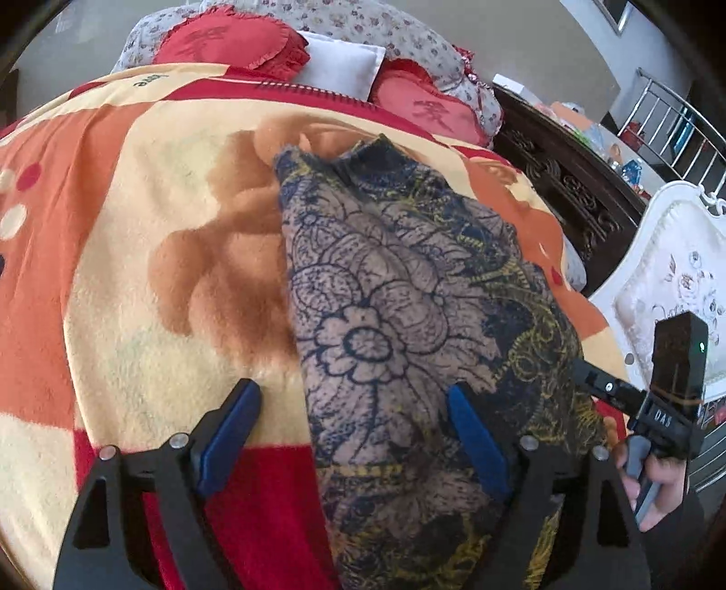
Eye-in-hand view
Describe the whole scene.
A bed is covered with an orange, cream and red blanket, and a dark floral cloth item lies on top. Pillows rest against a floral headboard at the back, with dark carved wooden furniture and a white-framed chair to the right. Black gripper jaws with blue pads reach in from the bottom, and a hand holds another device at the right edge.
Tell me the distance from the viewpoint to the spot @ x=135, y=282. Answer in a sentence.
That's 4.3 inches.
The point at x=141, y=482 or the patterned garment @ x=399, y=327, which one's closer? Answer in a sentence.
The point at x=141, y=482 is closest.
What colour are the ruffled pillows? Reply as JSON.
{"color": "red"}
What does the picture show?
A dark floral-patterned cloth item lies on a bed with a colourful blanket, with gripper jaws in the foreground.
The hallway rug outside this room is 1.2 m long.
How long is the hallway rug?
1.2 m
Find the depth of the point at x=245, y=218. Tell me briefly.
About 5.7 inches from the camera.
